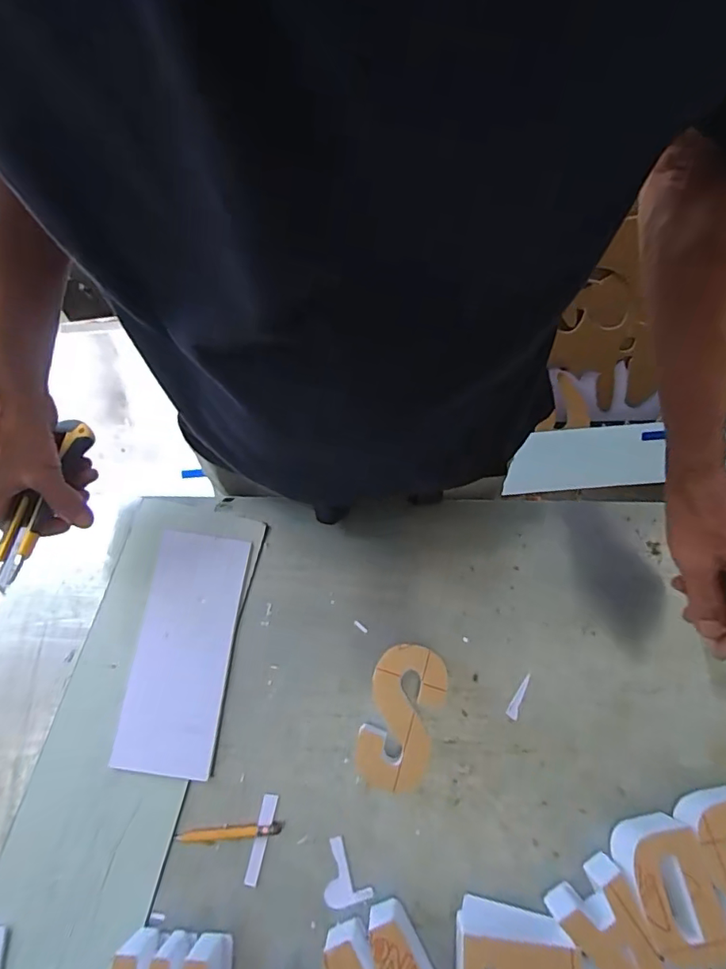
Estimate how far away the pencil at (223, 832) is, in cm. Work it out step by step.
Opposite edges: (176, 839), (283, 827)
Real span across the view ≈ 9.1 cm
Apparent span = √((283 - 176)² + (839 - 827)²) = 108 px
Focal length ≈ 510 px
Depth = focal length × real span / apparent span = 510 × 9.1 / 108 = 43.0 cm
